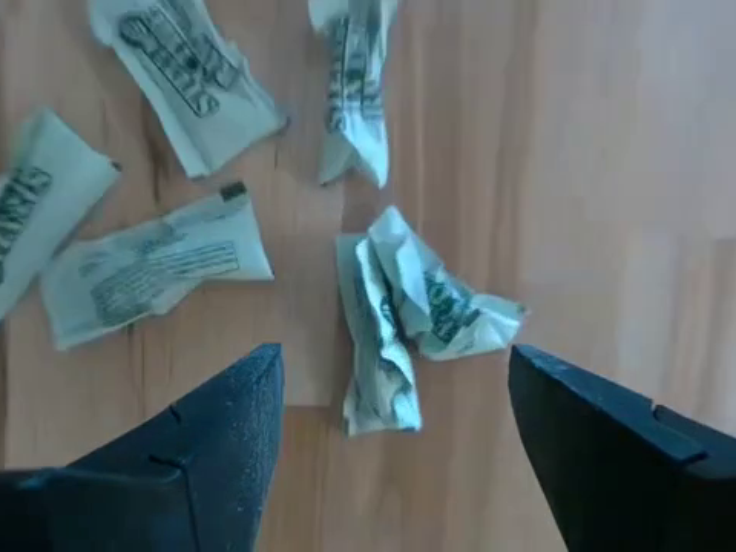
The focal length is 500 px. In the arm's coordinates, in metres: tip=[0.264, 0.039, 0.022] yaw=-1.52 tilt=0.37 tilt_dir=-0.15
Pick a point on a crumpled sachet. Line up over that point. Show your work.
Crumpled sachet: pixel (381, 338)
Going straight down, the gripper lands at: (390, 349)
Gap right in the picture ≈ -0.003 m
Gap up in the picture ≈ 0.003 m
Picture right, in the arm's axes = (cos(yaw), sin(yaw)) = (cos(-1.52), sin(-1.52)) = (0.051, -0.999)
Picture up, in the arm's axes = (-sin(yaw), cos(yaw)) = (0.999, 0.051)
Move = gap right * picture right + gap up * picture up = -0.003 * (0.051, -0.999) + 0.003 * (0.999, 0.051) = (0.003, 0.003) m
Target = tip + move = (0.264, 0.039) + (0.003, 0.003) = (0.267, 0.042) m
Length of the move = sqrt(0.003^2 + 0.003^2) = 0.004 m
Already lined up (within 0.02 m)? 0.004 < 0.02, so yes
